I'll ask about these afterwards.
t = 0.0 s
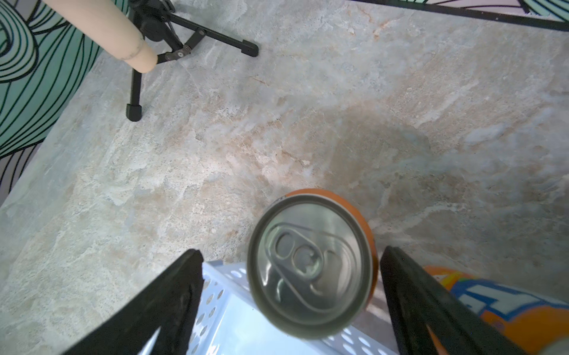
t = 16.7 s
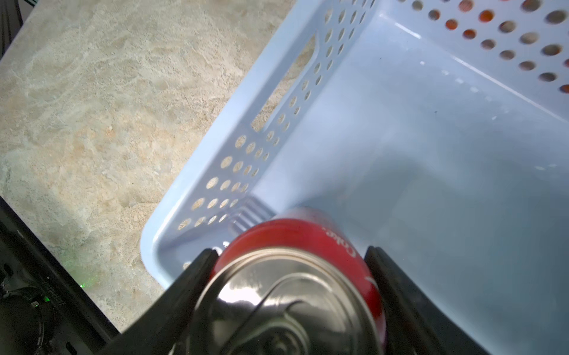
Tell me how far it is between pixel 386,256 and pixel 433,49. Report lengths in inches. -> 7.1
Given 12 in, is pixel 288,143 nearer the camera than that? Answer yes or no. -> yes
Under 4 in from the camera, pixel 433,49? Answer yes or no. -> no
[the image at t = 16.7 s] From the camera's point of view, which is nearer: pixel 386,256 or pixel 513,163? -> pixel 386,256
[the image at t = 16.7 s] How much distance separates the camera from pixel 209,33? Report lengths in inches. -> 8.8
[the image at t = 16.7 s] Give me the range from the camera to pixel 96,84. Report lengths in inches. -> 9.1
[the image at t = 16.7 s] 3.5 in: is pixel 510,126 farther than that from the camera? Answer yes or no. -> yes
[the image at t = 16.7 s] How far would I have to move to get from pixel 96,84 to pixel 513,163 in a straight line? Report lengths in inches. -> 16.4
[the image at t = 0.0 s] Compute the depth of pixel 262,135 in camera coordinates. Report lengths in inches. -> 9.3
